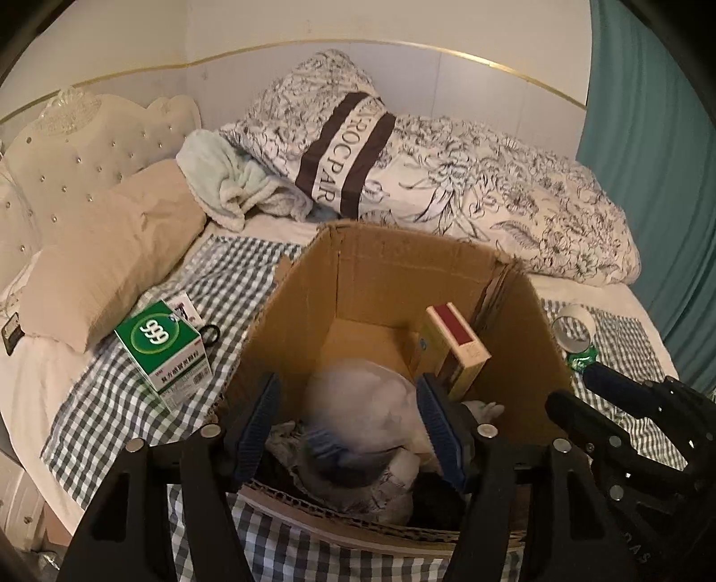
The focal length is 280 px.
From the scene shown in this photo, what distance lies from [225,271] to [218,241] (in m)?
0.12

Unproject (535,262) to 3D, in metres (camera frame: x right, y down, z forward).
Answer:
(0.409, -0.097, 0.491)

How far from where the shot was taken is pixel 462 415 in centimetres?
8.4

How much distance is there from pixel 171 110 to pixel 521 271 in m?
1.59

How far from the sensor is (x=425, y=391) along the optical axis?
0.340 feet

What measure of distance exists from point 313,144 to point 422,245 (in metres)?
0.34

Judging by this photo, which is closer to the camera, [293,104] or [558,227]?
[558,227]

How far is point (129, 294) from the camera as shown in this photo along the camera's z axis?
312mm

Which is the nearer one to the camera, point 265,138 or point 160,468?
point 160,468

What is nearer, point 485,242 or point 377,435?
point 377,435

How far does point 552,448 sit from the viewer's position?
0.06 meters

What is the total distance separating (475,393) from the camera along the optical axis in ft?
1.01

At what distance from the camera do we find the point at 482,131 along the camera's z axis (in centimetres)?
58.8

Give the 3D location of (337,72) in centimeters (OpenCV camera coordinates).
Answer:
(-2.8, -71.1, 61.1)

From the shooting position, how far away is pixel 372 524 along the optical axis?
0.09 metres

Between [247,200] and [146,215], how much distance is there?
0.24 m

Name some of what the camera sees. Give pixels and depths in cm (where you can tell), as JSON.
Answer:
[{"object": "flowered duvet", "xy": [515, 202], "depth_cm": 47.4}, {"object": "teal curtain", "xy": [649, 179]}, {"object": "open cardboard box", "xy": [389, 269], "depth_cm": 31.8}, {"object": "black hair tie", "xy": [210, 334]}, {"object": "beige pillow", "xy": [112, 255], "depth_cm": 31.4}]

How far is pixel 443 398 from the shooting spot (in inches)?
3.73
